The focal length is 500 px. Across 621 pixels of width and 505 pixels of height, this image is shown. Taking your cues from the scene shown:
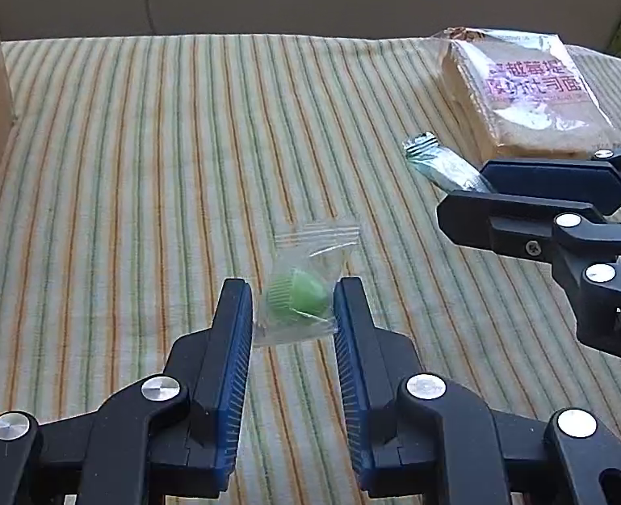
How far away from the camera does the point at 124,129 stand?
23.1cm

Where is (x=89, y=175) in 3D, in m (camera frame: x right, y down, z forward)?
(-0.101, -0.033, 0.211)

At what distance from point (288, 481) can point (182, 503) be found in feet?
0.113

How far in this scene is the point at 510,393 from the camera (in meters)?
0.183

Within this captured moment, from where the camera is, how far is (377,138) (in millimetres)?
262

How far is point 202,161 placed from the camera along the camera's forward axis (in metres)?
0.230

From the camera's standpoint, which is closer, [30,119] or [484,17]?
[30,119]

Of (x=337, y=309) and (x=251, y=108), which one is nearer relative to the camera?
(x=337, y=309)

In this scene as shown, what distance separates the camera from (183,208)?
21.1 centimetres

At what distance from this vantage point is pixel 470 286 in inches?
8.39

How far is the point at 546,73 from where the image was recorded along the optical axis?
26.1 cm

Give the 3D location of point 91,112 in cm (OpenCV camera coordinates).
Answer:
(-11.4, -7.0, 23.4)

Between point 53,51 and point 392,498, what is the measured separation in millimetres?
296

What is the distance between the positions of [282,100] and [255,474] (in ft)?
0.640

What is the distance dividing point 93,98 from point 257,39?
4.60 inches

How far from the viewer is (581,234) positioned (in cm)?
11.4

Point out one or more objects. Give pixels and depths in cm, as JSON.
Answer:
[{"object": "green candy", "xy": [297, 295], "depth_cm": 11.8}, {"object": "toast bag", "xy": [531, 103], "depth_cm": 24.8}]

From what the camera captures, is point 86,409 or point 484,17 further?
point 484,17
